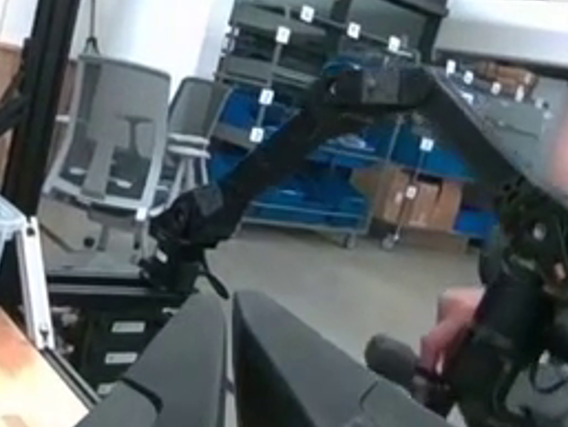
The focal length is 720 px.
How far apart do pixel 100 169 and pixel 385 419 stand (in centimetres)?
329.8

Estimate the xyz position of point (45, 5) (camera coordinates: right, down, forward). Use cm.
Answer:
(-24.9, -21.8, 71.6)

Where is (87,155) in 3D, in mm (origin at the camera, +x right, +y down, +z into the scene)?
(-931, -271, 3280)

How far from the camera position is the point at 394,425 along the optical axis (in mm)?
68

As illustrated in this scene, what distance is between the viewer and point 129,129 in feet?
10.607

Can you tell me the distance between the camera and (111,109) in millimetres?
3229

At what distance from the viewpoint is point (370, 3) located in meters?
5.567

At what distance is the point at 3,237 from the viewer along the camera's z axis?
572 millimetres

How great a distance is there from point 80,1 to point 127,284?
374 mm

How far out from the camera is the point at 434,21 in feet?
18.784

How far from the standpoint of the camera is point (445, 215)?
230.06 inches

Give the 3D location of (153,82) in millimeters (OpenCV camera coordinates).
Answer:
(-597, -592, 3194)

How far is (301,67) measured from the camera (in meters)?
5.335

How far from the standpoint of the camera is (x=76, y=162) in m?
3.292

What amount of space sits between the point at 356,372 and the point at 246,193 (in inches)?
31.66
